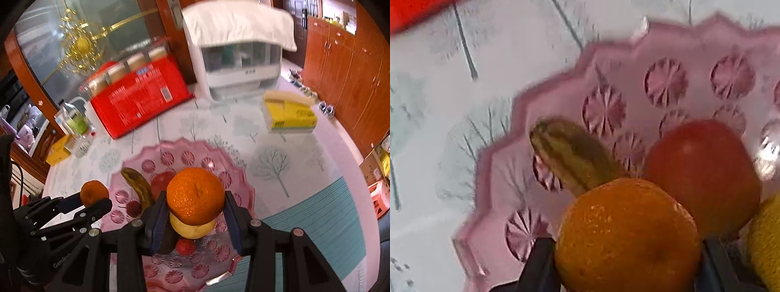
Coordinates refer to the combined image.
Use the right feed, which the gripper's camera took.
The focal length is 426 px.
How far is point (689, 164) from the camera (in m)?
0.213
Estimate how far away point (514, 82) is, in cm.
30.9
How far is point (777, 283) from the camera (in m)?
0.194
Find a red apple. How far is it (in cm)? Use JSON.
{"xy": [703, 177], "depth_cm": 21.1}
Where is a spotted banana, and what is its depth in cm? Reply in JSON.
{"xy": [579, 156], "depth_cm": 20.7}
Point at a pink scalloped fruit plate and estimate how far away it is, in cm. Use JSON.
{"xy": [763, 63], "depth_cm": 25.6}
